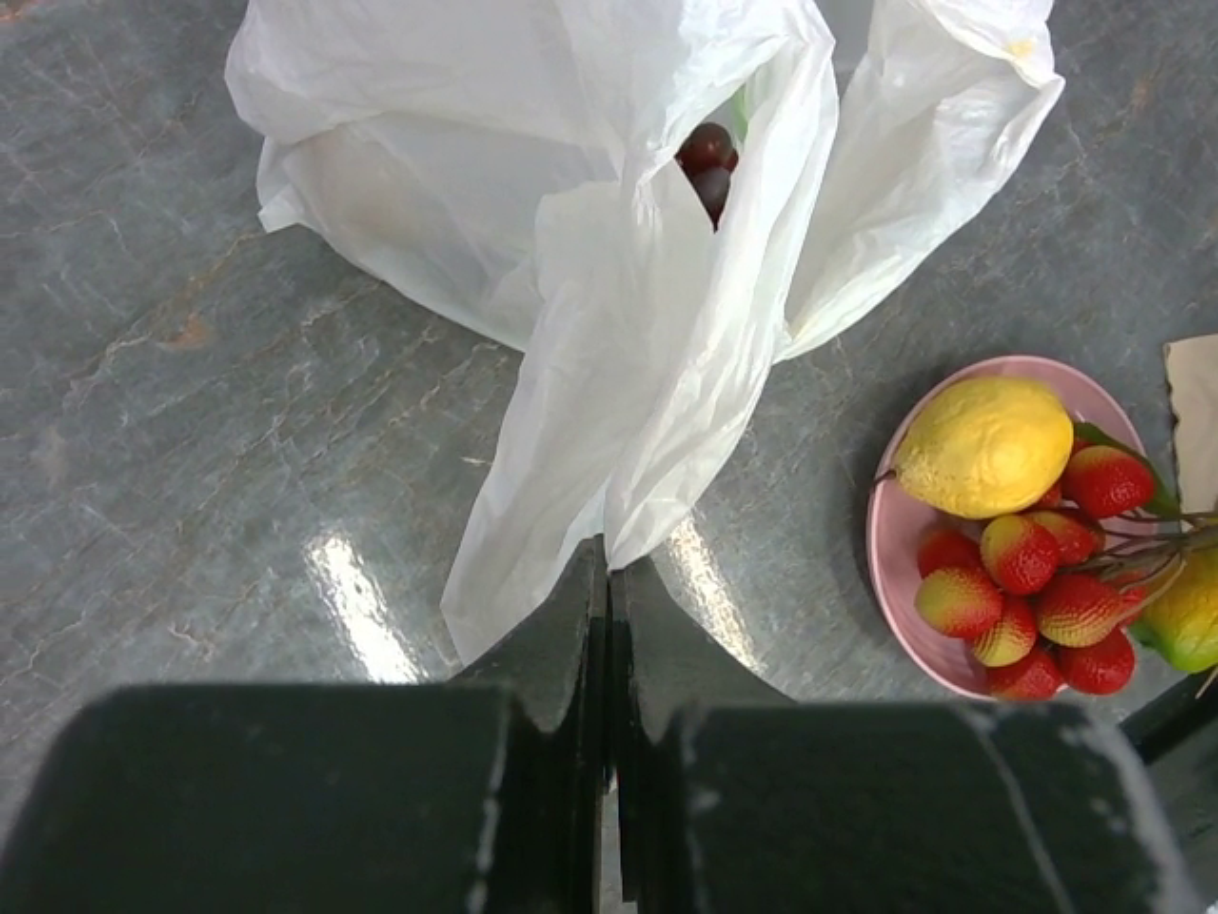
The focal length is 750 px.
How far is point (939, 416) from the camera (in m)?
0.383
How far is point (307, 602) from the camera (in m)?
0.354
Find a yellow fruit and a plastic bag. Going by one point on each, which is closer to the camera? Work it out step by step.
Yellow fruit: pixel (982, 452), depth ≈ 36.4 cm
Plastic bag: pixel (505, 229), depth ≈ 31.8 cm
Compare the depths: 31.8 < 36.4
Answer: plastic bag
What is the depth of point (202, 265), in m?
0.339
